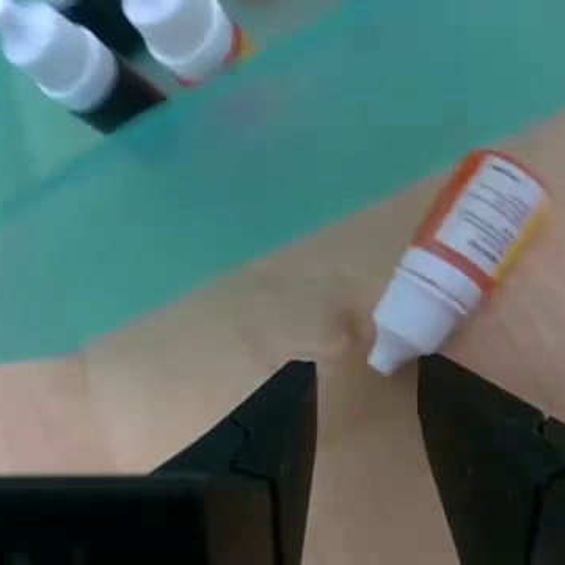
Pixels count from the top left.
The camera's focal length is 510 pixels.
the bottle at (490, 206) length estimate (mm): 51
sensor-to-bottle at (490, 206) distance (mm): 103
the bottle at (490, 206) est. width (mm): 18
